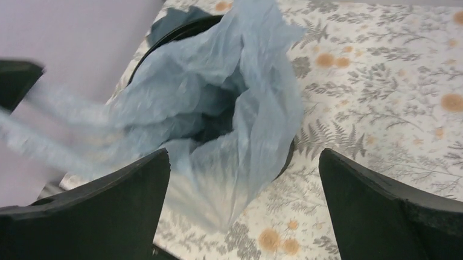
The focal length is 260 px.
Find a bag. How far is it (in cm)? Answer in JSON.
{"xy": [207, 104], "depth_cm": 39.8}
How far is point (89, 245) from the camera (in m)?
0.073
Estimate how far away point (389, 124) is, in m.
0.508
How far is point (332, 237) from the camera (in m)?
0.466
